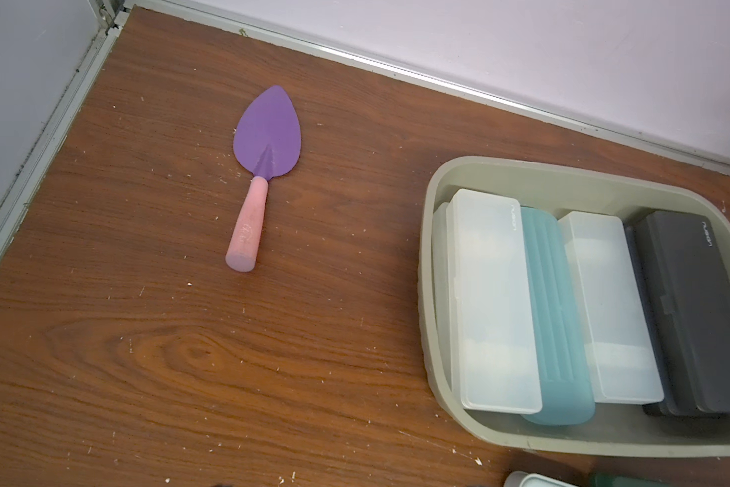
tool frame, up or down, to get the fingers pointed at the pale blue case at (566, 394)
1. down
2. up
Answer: 1
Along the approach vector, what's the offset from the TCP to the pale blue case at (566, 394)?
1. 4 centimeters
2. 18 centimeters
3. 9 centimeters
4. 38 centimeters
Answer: 2
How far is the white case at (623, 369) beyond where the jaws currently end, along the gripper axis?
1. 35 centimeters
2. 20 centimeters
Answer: 2
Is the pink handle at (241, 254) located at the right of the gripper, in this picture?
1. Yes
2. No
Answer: 2
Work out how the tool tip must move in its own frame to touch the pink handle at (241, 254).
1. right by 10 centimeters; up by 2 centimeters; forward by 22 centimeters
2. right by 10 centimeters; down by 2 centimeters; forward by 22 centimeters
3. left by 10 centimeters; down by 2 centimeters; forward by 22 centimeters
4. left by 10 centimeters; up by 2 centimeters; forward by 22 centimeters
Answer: 3
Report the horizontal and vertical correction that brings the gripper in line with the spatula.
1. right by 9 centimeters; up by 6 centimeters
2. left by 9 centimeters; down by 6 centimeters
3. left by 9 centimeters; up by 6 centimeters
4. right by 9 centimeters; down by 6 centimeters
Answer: 3
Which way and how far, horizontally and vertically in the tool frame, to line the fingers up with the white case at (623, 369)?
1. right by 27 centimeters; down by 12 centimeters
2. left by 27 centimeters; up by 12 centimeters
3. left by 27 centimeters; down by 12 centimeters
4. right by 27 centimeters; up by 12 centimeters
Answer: 1
